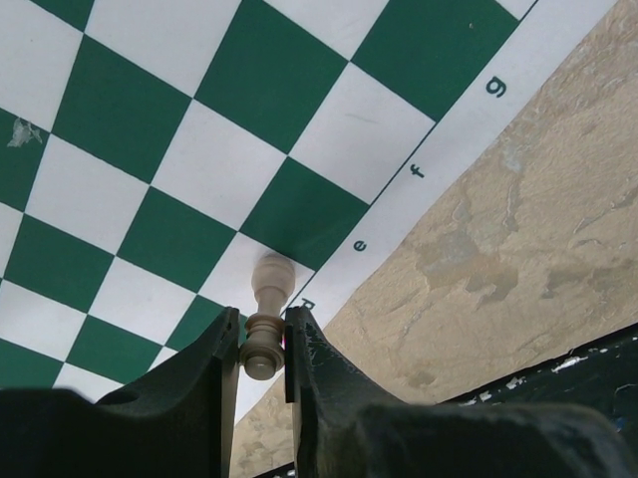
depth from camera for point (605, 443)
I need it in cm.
~3.4cm
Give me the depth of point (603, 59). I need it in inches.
~5.6in
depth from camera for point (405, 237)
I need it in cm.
~17.2cm
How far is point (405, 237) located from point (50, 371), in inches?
~7.2in
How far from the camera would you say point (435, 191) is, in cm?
~16.2cm
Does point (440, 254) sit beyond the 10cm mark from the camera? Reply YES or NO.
YES
